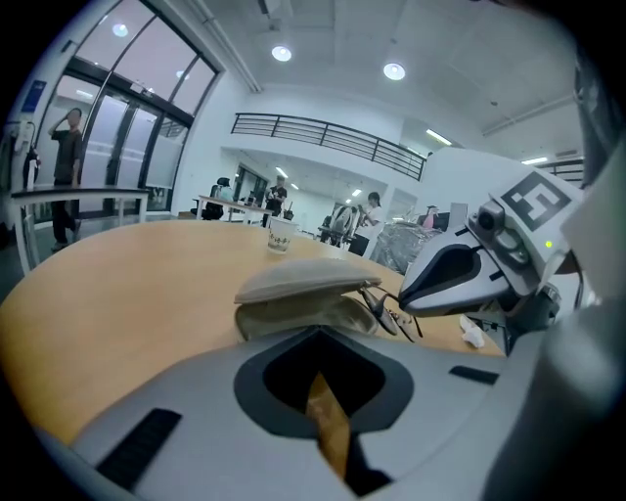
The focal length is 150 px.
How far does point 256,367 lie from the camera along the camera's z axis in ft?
0.18

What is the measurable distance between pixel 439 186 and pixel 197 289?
13.195ft

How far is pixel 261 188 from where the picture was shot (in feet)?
16.25

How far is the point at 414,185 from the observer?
132.59 inches

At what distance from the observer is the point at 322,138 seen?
3.33 metres

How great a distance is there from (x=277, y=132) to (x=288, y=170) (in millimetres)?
1315

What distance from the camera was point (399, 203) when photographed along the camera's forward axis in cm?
365.6

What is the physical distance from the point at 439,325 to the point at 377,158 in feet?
14.05

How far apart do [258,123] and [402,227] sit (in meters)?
4.80

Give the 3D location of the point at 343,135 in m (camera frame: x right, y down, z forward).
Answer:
(0.741, -3.070, 3.296)

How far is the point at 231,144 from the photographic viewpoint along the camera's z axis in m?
3.53

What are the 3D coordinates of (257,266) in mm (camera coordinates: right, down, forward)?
(-115, 31, 281)

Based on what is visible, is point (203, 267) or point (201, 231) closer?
point (203, 267)

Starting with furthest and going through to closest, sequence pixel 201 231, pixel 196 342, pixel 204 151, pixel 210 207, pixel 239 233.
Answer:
pixel 204 151 > pixel 210 207 > pixel 239 233 > pixel 201 231 > pixel 196 342

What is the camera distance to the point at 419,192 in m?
3.38

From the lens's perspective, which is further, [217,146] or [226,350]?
[217,146]

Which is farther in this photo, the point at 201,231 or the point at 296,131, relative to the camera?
the point at 296,131

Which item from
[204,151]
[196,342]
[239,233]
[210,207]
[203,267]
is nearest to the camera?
[196,342]

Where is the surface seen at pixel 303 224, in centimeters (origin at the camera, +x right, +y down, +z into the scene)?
(-42.0, -92.6, 506.7)

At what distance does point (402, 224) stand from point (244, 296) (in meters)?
1.32

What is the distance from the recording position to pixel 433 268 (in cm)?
13.1

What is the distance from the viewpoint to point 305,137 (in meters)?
3.40

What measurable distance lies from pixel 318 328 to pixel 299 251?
0.38m
